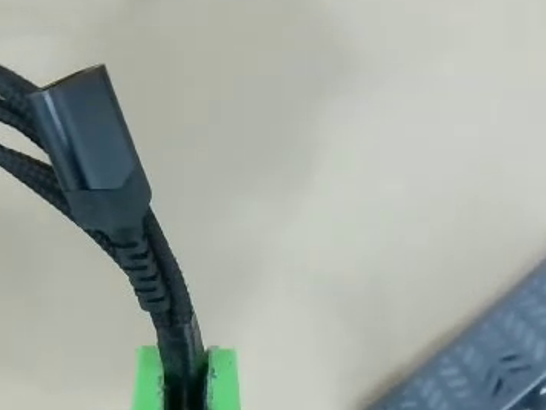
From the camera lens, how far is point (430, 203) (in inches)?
12.23

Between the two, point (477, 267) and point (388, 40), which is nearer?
point (388, 40)

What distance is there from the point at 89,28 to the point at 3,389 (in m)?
0.220

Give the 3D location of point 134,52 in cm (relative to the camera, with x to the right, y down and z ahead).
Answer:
(-6.6, -7.4, 25.8)

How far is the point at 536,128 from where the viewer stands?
0.308 m

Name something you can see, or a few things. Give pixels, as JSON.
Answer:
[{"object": "thick black cable", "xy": [88, 148]}]

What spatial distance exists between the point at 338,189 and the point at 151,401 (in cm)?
19.7

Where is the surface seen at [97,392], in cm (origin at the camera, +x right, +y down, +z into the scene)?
(-10.6, 11.3, 31.3)

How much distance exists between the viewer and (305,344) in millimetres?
326

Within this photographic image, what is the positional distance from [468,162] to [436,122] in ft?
0.106

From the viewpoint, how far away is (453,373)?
0.324 meters

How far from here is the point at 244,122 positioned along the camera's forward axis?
27.8 centimetres

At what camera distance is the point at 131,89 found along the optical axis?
0.863ft

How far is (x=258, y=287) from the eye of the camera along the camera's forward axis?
30.9cm

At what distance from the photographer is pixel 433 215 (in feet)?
1.029

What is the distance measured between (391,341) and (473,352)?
53mm

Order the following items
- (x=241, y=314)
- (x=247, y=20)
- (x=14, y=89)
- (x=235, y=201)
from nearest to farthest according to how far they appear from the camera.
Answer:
(x=14, y=89) < (x=247, y=20) < (x=235, y=201) < (x=241, y=314)

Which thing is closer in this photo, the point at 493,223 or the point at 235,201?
the point at 235,201
